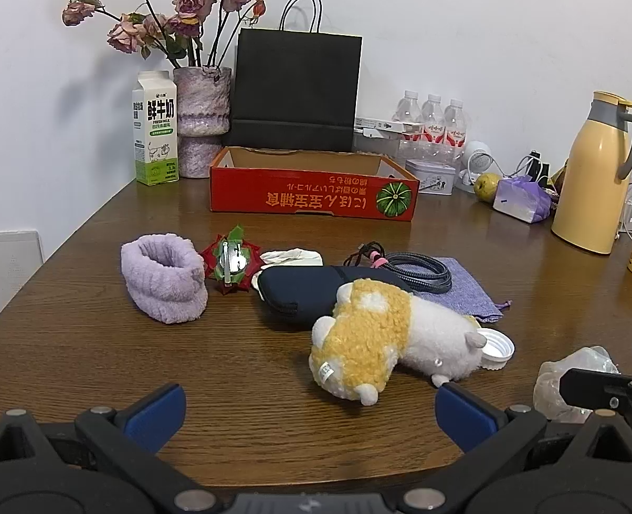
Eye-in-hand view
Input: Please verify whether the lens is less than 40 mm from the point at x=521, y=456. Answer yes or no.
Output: no
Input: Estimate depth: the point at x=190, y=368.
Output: 273 mm
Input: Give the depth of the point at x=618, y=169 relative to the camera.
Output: 561 mm
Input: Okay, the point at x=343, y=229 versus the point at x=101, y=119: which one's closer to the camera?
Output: the point at x=343, y=229
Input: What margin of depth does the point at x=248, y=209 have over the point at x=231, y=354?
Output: 311 mm
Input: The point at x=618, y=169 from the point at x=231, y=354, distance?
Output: 731 mm
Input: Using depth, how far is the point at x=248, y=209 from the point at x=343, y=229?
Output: 151 mm
